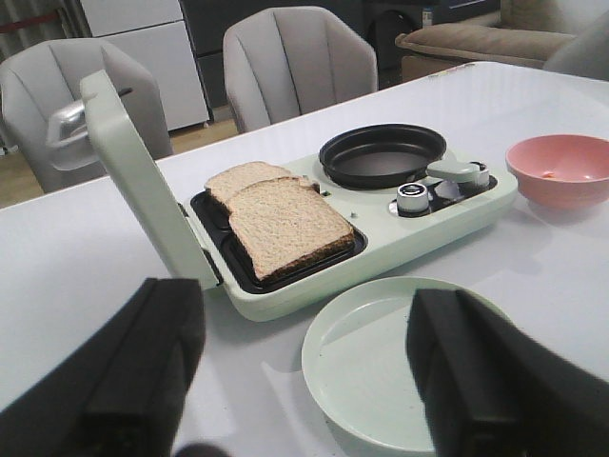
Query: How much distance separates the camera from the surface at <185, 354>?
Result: 95 mm or so.
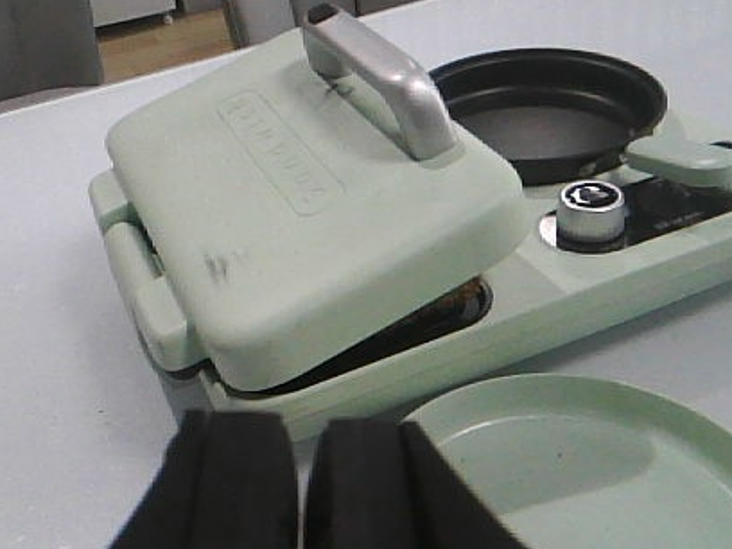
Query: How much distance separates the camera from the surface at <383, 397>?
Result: 419 mm or so.
